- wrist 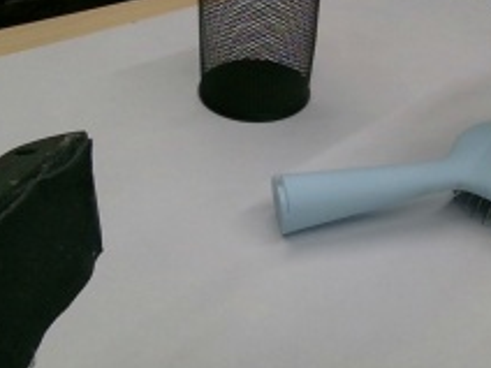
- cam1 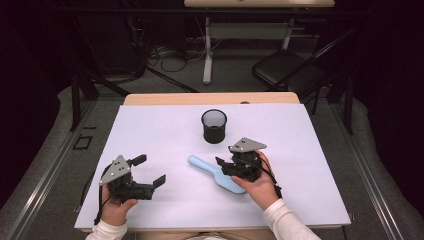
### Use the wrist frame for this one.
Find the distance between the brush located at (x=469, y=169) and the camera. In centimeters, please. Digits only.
26.2

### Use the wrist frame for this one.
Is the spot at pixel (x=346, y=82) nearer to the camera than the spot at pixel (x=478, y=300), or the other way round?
spot at pixel (x=478, y=300)

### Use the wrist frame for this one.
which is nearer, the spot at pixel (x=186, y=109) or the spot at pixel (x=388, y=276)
spot at pixel (x=388, y=276)

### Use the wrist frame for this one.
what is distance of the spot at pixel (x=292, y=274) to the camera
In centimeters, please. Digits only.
25.0

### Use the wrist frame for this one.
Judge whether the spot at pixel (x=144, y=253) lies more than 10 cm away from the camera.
Yes.

